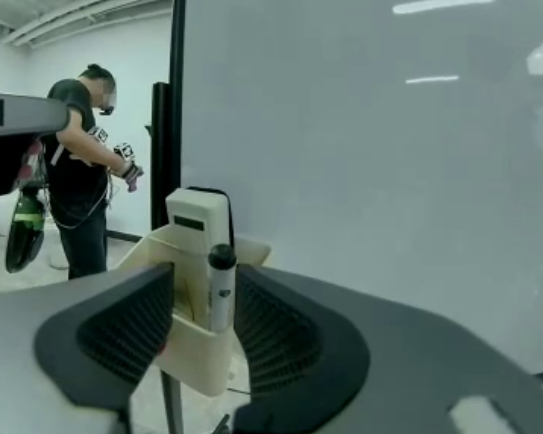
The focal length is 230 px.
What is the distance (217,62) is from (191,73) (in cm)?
3.4

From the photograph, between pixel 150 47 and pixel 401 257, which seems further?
pixel 150 47

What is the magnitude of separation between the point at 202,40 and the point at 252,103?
99mm

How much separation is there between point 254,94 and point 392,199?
15.7 centimetres

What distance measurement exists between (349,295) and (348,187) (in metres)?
0.135

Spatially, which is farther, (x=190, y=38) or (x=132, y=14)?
(x=132, y=14)

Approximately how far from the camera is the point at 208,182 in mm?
242

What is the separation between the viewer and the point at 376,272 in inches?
8.79

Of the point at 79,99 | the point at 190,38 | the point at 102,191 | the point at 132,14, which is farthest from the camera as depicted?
the point at 132,14

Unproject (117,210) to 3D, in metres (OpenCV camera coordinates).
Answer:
(-1.811, 0.004, 2.369)

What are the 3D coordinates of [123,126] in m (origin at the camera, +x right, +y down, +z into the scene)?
(-1.659, -0.975, 2.086)

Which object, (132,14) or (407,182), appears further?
(132,14)

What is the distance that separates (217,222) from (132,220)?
2.716 m

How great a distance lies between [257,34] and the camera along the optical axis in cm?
18.0

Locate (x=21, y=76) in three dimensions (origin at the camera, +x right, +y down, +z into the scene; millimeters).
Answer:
(-3690, -1914, 1660)

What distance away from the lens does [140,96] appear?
1973 millimetres

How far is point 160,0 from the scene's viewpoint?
151.0 centimetres

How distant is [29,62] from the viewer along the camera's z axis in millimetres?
1664

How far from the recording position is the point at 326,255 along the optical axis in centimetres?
23.2

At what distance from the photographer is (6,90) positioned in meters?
1.515

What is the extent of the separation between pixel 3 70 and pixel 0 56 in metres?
0.226

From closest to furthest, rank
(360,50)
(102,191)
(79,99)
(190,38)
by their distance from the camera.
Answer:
(360,50)
(190,38)
(79,99)
(102,191)

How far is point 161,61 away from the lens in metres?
1.846
